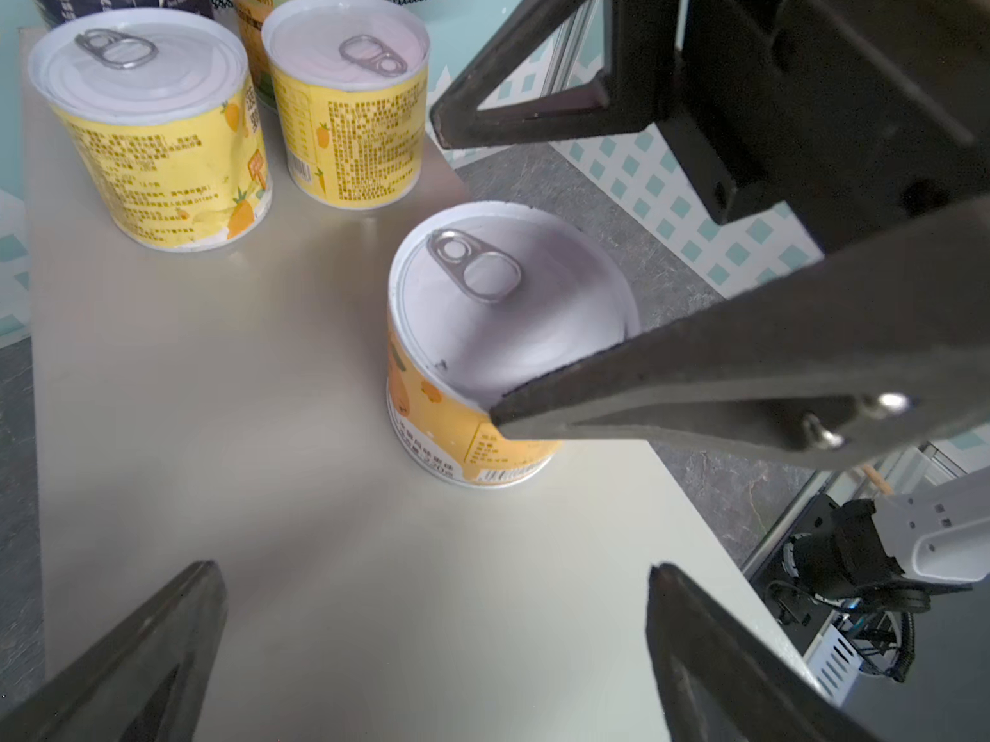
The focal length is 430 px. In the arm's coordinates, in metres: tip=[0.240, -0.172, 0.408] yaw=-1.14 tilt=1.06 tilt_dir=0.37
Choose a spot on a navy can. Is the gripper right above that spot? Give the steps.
Navy can: pixel (59, 7)
Going straight down, the gripper lands at: (411, 613)
Error right in the image ≈ -0.156 m
Error up in the image ≈ 0.202 m
Image right, in the arm's axes = (cos(yaw), sin(yaw)) = (cos(-1.14), sin(-1.14)) = (0.418, -0.909)
Image up, in the arm's axes = (-sin(yaw), cos(yaw)) = (0.909, 0.418)
Move = error right * image right + error up * image up = -0.156 * (0.418, -0.909) + 0.202 * (0.909, 0.418) = (0.118, 0.226) m
Goal = tip + move = (0.240, -0.172) + (0.118, 0.226) = (0.358, 0.054) m
Length of the move = sqrt(0.118^2 + 0.226^2) = 0.255 m
Lined up (within 0.02 m)? 0.255 >= 0.02, so no
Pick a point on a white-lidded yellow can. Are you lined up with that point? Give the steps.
White-lidded yellow can: pixel (344, 41)
Going straight down, the gripper lands at: (411, 613)
Error right in the image ≈ -0.038 m
Error up in the image ≈ 0.204 m
Image right, in the arm's axes = (cos(yaw), sin(yaw)) = (cos(-1.14), sin(-1.14)) = (0.418, -0.909)
Image up, in the arm's axes = (-sin(yaw), cos(yaw)) = (0.909, 0.418)
Move = error right * image right + error up * image up = -0.038 * (0.418, -0.909) + 0.204 * (0.909, 0.418) = (0.170, 0.120) m
Goal = tip + move = (0.240, -0.172) + (0.170, 0.120) = (0.410, -0.052) m
Length of the move = sqrt(0.170^2 + 0.120^2) = 0.208 m
Lined up (within 0.02 m)? 0.208 >= 0.02, so no
